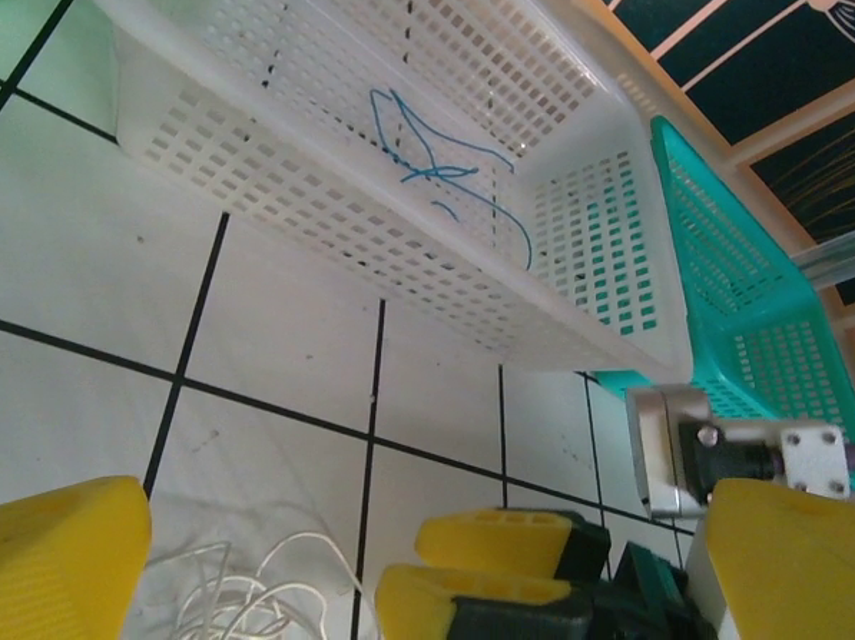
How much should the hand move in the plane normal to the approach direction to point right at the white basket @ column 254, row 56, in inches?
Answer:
left 3.9 in, up 2.1 in
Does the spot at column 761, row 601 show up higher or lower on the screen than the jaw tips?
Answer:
lower
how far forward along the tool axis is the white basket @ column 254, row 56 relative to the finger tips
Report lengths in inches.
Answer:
about 11.5 in
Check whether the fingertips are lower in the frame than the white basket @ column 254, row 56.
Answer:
yes
